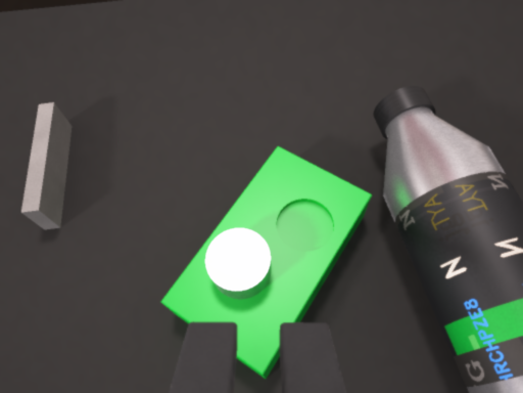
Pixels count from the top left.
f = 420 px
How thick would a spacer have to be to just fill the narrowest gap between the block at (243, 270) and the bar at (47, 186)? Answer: 87 mm
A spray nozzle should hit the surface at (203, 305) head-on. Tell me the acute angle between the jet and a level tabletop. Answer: 90°
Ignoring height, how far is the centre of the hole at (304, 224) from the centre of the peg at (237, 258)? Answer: 38 mm
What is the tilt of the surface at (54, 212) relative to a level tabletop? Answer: 90°
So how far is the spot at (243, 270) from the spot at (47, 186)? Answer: 130 mm
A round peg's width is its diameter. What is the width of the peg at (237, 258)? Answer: 28 mm
